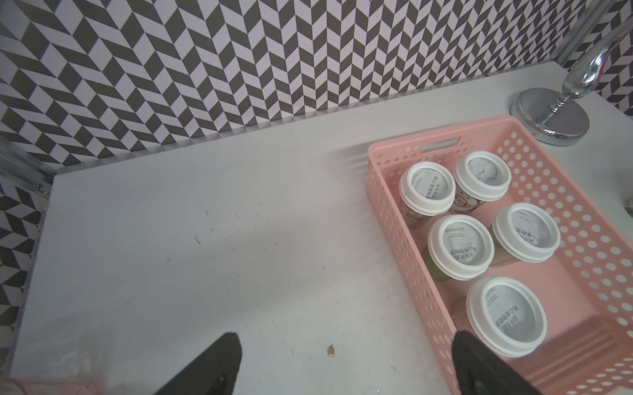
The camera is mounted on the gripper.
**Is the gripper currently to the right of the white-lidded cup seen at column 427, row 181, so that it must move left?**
No.

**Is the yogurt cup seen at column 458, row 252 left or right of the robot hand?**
right

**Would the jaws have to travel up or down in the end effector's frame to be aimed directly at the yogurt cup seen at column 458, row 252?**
down

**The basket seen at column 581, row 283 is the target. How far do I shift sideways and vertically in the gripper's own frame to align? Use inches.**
right by 13.5 / down by 5.3

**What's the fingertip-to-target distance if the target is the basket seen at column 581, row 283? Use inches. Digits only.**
16.0

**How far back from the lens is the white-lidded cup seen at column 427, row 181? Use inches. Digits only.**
11.7

